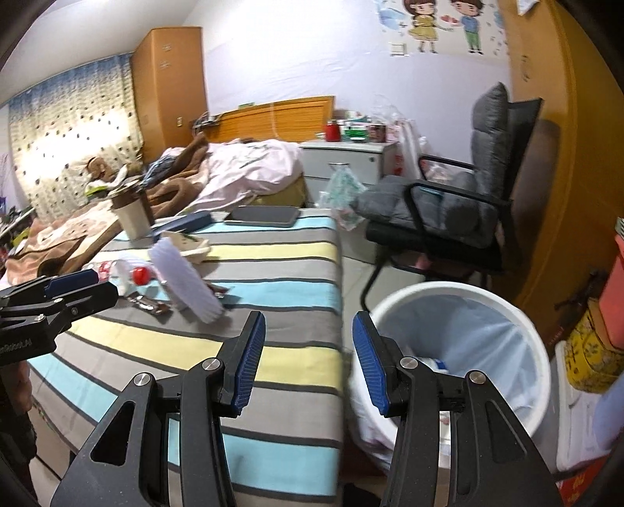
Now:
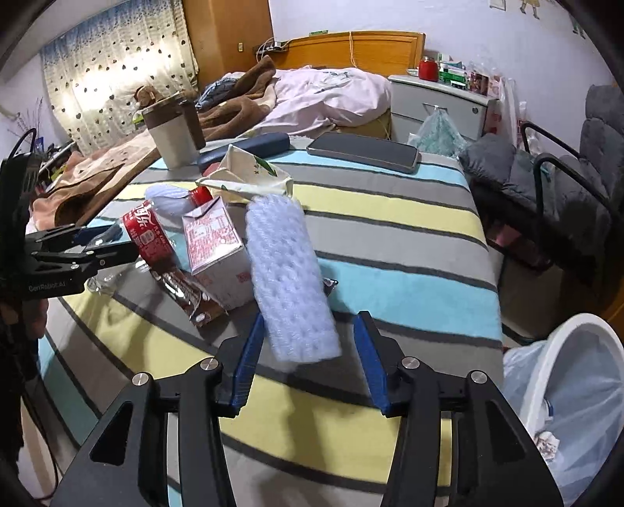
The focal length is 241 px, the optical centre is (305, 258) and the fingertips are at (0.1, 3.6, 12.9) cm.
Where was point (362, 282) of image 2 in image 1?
[244, 290]
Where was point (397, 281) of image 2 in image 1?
[264, 286]
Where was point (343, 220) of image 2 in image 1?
[238, 263]
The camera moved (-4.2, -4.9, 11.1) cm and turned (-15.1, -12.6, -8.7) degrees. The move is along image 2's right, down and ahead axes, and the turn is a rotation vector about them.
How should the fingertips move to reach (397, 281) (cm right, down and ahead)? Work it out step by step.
In image 1: (264, 286)
Lens distortion: too large to triangulate
Estimated depth ≈ 16.8 cm
Right of the camera ≈ 6.8 cm
Down from the camera ≈ 1.7 cm
Offset = (right, down, depth) - fingertips = (6.8, 1.7, 16.8) - (0.1, 3.6, 12.9) = (6.7, -1.9, 3.9) cm
If I closed now, would that point be between the fingertips? no
